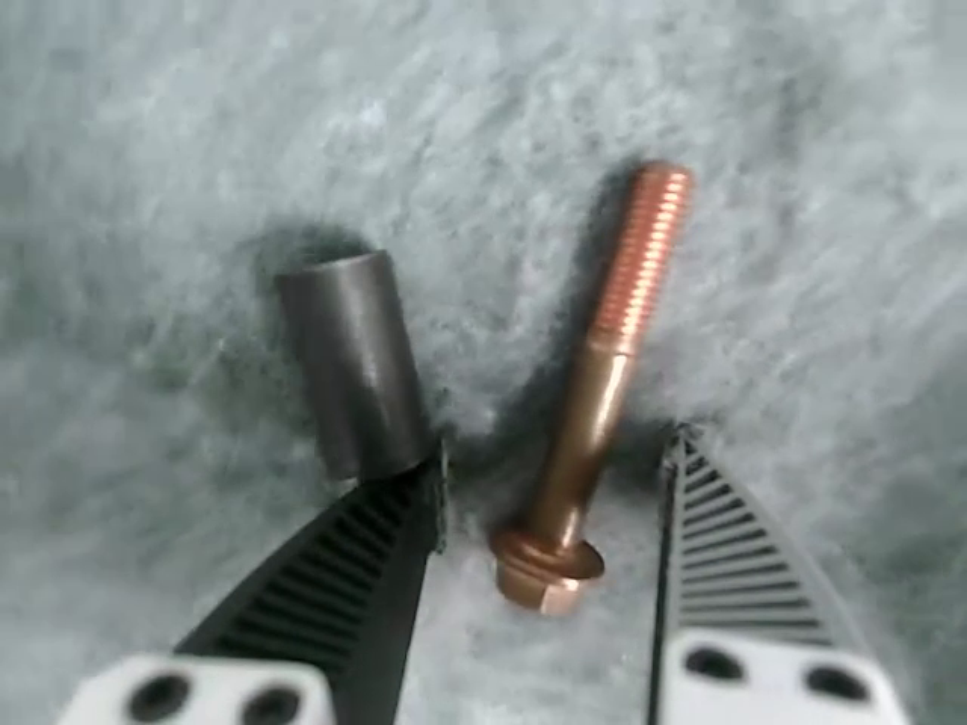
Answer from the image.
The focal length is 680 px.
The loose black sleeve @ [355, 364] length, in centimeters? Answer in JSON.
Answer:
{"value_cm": 3.5}
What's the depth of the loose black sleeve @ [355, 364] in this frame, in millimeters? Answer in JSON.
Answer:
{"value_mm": 105}
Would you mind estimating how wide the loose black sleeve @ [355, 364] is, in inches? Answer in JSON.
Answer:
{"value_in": 0.7}
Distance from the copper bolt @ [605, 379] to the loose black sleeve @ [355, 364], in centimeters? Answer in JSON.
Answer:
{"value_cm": 4.0}
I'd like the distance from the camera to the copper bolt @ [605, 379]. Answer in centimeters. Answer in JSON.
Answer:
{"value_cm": 11.1}
